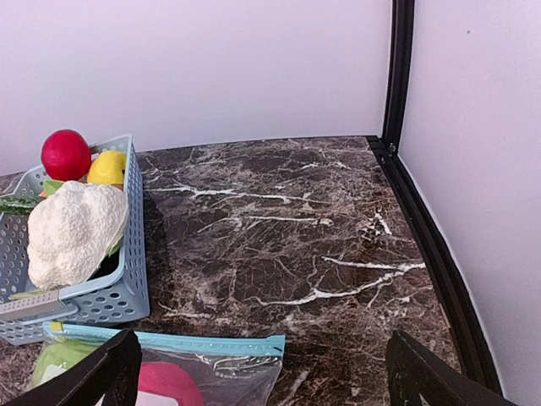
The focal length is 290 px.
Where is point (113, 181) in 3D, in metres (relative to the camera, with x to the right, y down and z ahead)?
(-0.205, -0.030, 0.363)

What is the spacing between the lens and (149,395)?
0.463ft

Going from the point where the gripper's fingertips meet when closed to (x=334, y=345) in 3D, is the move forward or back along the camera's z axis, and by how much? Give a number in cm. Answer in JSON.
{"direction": "forward", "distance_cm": 13.8}

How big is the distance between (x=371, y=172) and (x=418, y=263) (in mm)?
175

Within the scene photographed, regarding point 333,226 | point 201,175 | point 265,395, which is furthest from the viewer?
point 201,175

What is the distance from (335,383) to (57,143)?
1.428 ft

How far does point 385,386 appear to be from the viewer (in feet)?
0.64

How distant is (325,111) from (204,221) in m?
0.32

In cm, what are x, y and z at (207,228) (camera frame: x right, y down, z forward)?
(-6.9, 3.2, 36.0)

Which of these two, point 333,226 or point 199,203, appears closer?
point 333,226

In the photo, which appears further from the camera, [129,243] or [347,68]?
[347,68]

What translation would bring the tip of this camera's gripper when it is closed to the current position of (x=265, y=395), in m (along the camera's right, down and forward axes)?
(0.002, 0.077, 0.072)

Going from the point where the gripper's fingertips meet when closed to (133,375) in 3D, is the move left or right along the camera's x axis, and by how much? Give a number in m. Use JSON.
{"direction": "left", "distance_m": 0.047}

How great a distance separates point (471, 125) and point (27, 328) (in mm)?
551

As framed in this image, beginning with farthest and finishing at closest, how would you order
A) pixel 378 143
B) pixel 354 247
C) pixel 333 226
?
pixel 378 143 → pixel 333 226 → pixel 354 247

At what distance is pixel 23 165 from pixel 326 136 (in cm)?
79.0

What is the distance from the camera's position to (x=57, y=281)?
0.19m

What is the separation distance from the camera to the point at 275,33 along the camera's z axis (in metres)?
0.43

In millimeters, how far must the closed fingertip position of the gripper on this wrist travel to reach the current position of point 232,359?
108

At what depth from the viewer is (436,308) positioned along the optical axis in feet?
0.79

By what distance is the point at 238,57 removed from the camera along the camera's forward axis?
1.514 ft

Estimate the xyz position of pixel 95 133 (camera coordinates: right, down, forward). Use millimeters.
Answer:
(-369, -155, 554)

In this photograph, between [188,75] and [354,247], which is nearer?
[354,247]

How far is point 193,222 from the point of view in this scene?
1.216 feet

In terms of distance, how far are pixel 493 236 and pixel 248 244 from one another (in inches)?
11.38

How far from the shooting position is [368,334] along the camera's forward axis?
23.4 centimetres

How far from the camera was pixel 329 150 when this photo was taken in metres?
0.47
